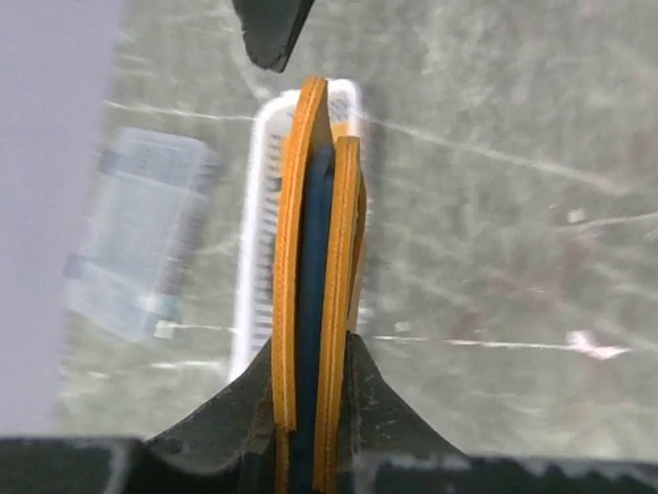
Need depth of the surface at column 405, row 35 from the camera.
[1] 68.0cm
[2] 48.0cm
[2] 48.0cm
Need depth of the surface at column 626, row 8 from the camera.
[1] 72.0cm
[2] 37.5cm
[2] 37.5cm
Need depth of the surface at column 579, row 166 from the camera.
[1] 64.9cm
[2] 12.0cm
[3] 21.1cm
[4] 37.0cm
[4] 37.0cm
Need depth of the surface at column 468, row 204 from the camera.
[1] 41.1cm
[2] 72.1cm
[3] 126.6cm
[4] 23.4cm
[1] 41.1cm
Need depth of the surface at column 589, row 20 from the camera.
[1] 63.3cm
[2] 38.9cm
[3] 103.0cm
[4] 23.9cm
[2] 38.9cm
